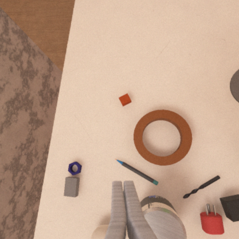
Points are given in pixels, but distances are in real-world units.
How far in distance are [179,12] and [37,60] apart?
2.172 feet

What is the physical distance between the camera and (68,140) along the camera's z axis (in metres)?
0.446

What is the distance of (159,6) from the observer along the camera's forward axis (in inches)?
18.97

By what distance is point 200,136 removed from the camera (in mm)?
413

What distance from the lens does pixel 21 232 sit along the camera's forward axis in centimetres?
87.1

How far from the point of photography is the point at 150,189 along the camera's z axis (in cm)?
40.4

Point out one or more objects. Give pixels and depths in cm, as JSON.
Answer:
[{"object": "pen", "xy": [138, 172], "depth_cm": 40.6}, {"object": "block", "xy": [72, 187], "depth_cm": 40.4}, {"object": "nut", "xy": [71, 166], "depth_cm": 42.4}, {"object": "can", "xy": [165, 225], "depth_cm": 28.9}, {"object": "charger", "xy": [211, 221], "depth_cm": 34.9}]

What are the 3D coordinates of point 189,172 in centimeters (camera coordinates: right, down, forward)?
(13.6, 10.4, 40.3)

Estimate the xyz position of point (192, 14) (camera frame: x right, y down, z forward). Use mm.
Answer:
(160, -233, 467)

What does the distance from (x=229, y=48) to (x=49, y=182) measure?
482 millimetres

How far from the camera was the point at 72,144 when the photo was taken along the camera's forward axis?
44.3cm

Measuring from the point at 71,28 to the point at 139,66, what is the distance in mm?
207

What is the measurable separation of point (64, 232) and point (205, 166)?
12.60 inches

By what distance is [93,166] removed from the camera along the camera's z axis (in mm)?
427

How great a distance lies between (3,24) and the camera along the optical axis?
0.663m
